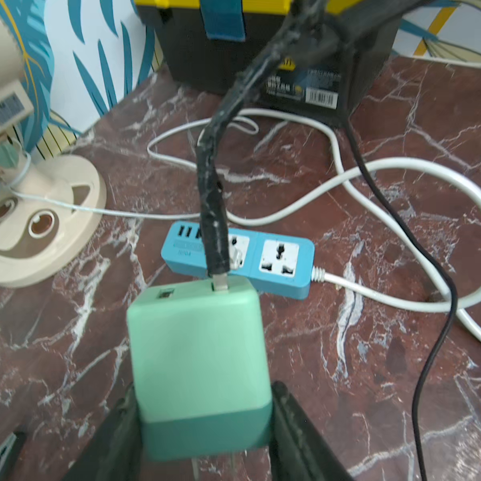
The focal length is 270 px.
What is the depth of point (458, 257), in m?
0.253
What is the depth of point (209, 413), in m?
0.077
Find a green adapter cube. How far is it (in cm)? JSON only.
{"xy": [195, 329], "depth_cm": 7.6}
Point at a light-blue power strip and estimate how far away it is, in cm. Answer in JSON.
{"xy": [273, 259], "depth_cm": 26.5}
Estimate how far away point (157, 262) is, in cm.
33.4
